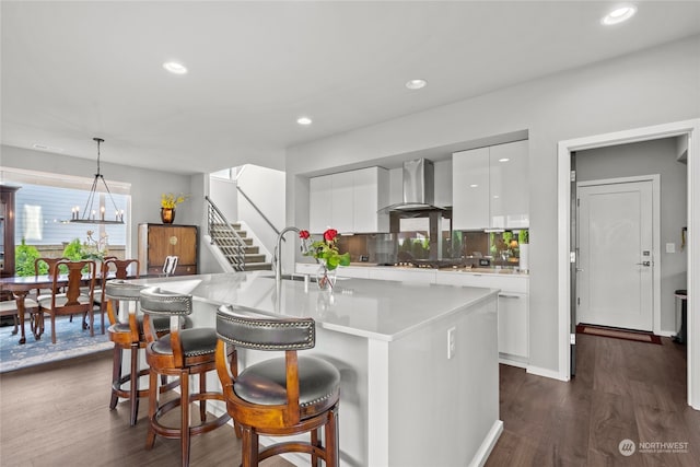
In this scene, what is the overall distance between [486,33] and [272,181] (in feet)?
21.0

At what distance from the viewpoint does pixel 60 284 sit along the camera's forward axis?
4156 mm

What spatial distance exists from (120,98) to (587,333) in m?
6.16

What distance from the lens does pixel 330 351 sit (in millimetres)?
1682

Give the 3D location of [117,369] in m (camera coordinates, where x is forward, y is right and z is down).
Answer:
(2.44, -1.64, 0.96)

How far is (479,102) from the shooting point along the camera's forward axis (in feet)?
11.5

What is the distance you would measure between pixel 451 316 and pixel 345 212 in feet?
11.9

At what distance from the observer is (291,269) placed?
5.39 metres

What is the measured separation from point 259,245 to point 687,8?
24.0ft

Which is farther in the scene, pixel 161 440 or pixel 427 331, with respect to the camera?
pixel 161 440

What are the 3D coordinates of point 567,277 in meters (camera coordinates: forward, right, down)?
(3.02, 1.90, 0.38)

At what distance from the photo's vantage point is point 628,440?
6.77ft

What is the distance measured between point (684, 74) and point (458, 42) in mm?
1667

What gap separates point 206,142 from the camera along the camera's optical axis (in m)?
5.17

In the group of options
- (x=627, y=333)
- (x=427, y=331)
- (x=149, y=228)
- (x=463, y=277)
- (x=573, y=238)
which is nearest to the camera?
(x=427, y=331)

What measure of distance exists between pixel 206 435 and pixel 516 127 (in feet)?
11.7

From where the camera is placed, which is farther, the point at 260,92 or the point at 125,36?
the point at 260,92

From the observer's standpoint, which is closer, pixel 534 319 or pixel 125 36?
pixel 125 36

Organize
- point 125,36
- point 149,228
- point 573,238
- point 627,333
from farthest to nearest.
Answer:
1. point 149,228
2. point 627,333
3. point 573,238
4. point 125,36

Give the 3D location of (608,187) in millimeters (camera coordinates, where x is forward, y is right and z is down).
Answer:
(4711, 3537, -628)

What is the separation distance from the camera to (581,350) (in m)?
3.78

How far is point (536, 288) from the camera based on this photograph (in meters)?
3.17

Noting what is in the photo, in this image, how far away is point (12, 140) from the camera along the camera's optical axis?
493 centimetres
